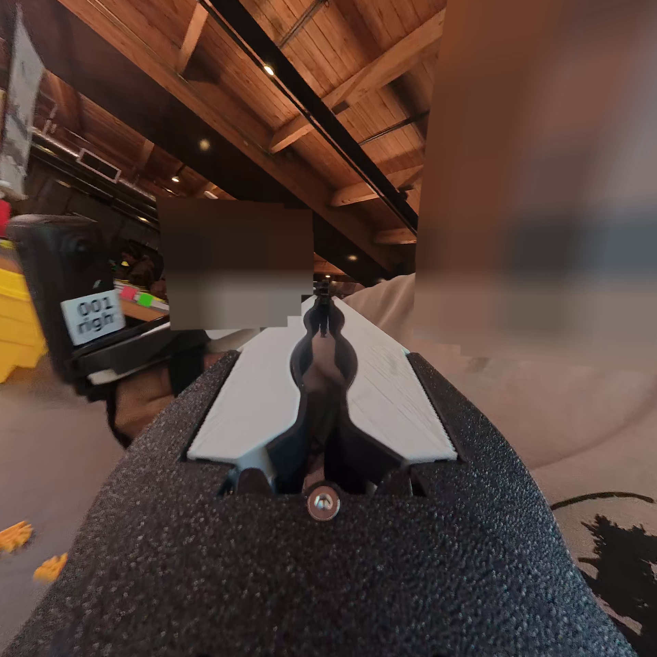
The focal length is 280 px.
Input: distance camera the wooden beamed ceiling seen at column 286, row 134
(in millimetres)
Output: 3499 millimetres
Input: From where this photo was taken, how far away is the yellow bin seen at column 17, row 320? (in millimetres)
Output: 301 millimetres
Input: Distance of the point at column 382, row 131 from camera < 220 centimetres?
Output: no
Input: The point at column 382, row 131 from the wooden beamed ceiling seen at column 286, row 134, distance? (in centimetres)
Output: 122.3 centimetres
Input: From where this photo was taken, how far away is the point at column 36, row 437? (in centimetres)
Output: 25.2 centimetres
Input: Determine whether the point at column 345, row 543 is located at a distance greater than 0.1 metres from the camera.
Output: no
